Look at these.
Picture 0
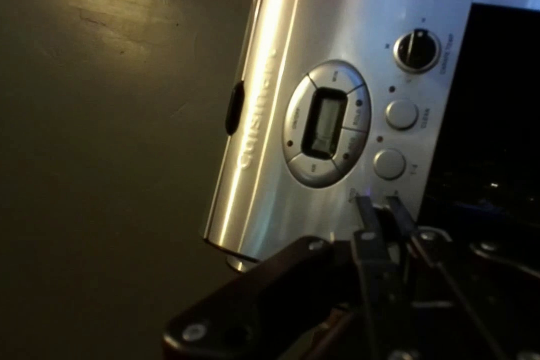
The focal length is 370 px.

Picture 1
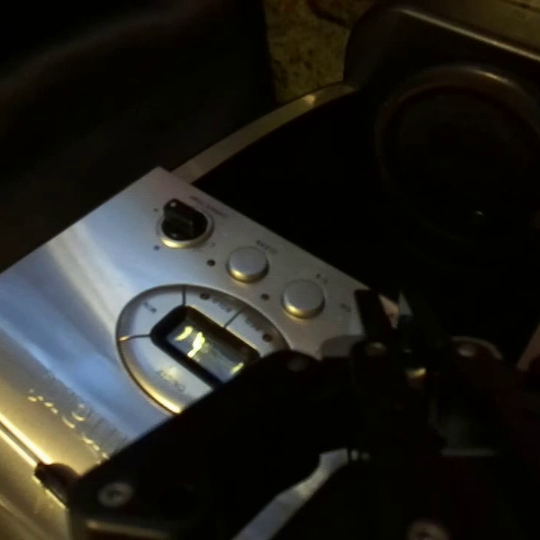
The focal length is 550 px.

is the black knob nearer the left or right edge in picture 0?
right
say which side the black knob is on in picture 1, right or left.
left
